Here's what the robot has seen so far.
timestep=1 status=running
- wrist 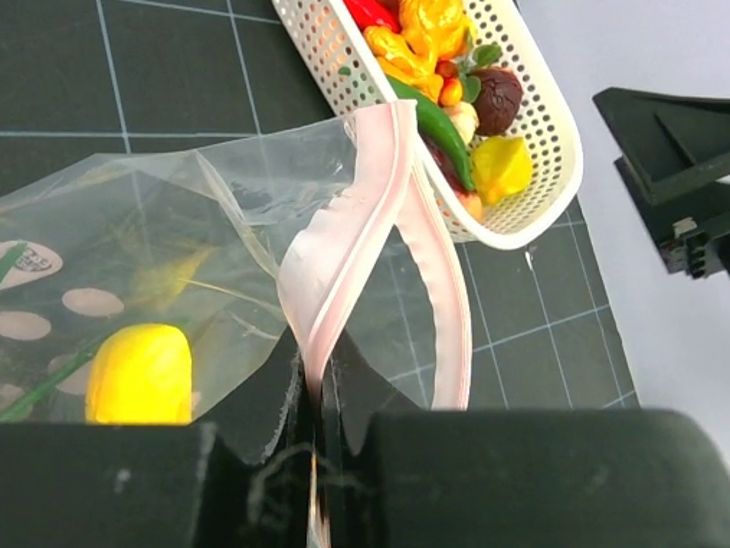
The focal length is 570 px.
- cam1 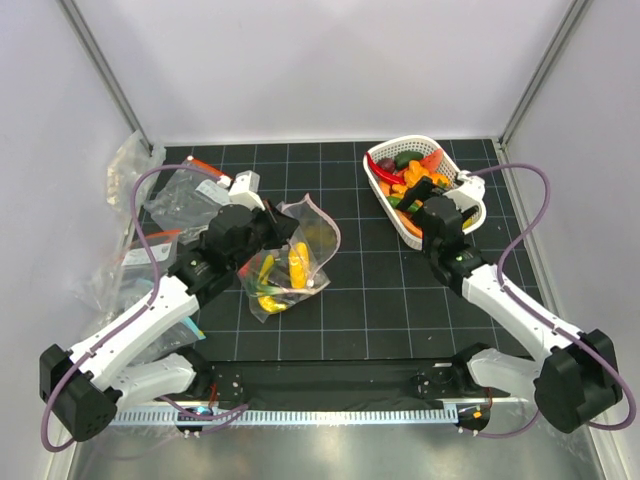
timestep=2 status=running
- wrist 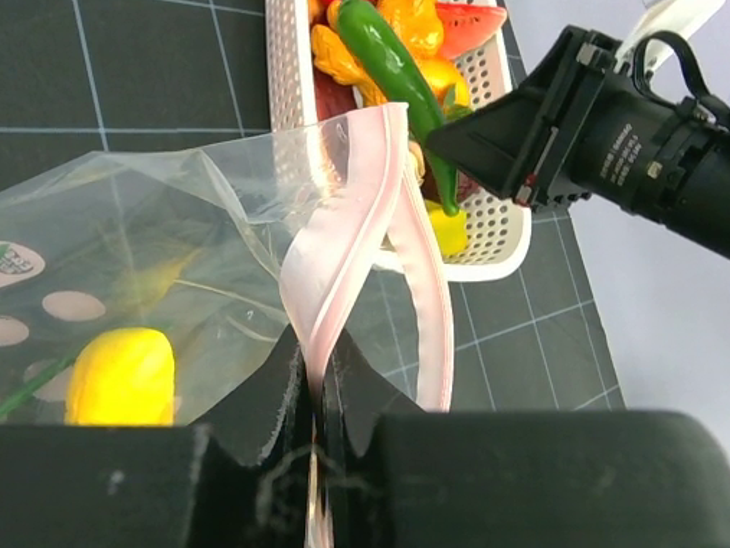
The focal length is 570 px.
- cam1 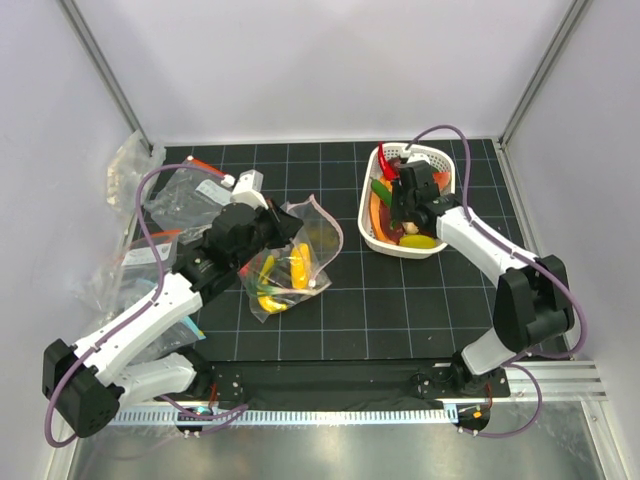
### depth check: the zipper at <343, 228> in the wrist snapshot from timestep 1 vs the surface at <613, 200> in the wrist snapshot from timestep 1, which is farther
the surface at <613, 200> in the wrist snapshot from timestep 1

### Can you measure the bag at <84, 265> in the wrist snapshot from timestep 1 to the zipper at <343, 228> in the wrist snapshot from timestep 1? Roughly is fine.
241 mm

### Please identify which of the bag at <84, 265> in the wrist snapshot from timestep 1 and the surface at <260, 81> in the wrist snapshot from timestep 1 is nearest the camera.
the bag at <84, 265> in the wrist snapshot from timestep 1

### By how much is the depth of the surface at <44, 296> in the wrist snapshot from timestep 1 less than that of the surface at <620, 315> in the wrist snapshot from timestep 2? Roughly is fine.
447 mm

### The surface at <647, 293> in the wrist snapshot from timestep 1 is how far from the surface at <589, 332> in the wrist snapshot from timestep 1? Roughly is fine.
118 mm

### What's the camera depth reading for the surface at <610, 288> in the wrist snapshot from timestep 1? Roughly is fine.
731 mm

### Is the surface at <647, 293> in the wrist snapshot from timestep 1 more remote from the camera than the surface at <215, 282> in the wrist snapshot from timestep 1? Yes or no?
yes

